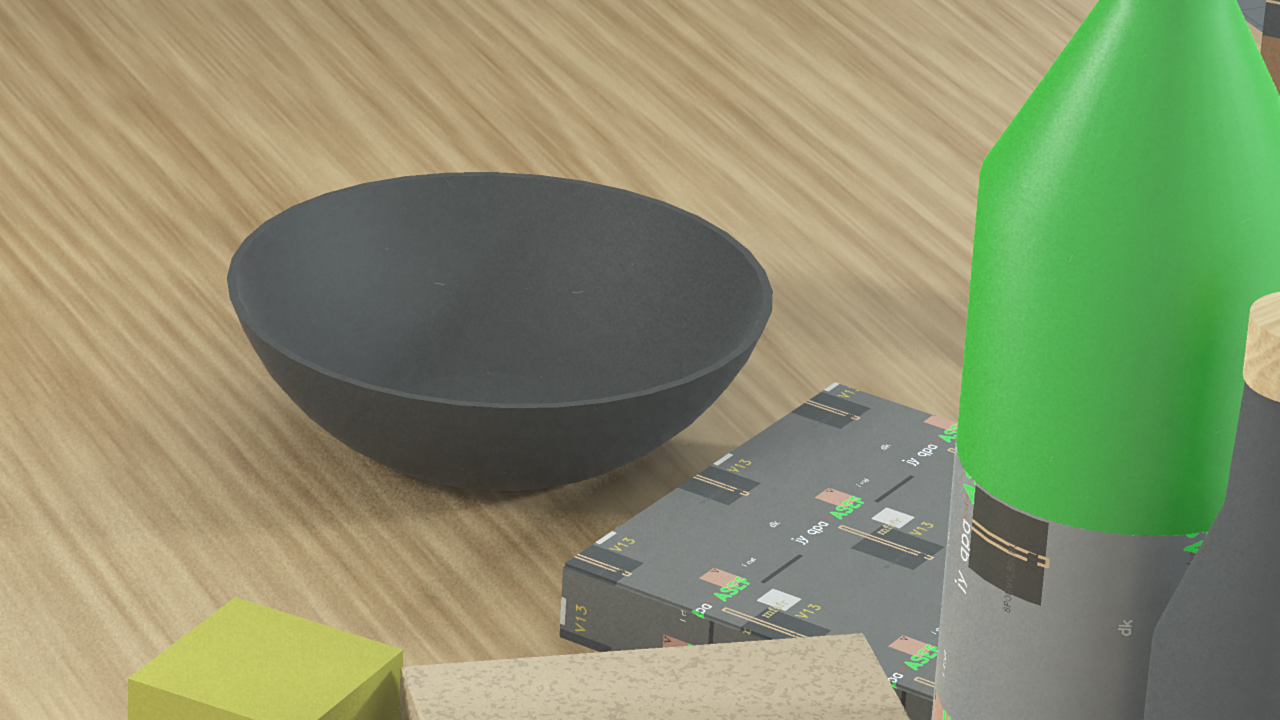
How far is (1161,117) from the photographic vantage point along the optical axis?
1276 millimetres

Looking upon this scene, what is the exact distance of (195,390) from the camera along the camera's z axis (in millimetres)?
1699

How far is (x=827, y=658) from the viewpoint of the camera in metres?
1.451

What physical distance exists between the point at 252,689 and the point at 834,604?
206 mm

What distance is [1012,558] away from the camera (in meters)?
1.326

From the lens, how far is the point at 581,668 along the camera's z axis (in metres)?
1.439

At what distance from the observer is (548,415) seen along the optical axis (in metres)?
1.583

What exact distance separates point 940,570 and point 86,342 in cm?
33.0

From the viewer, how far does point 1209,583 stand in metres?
1.274

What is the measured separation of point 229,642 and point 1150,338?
298 millimetres

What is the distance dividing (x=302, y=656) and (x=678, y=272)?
0.318 m

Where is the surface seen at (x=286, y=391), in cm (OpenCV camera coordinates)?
(-11.2, 1.0, 162.8)

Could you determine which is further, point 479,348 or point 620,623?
point 479,348

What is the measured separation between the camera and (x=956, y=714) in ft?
4.465

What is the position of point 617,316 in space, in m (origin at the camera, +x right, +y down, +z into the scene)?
(-0.008, -0.015, 1.719)

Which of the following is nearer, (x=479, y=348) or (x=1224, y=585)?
(x=1224, y=585)

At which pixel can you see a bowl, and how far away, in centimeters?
(498, 322), 172.7 centimeters

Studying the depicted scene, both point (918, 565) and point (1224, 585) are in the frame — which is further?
point (918, 565)
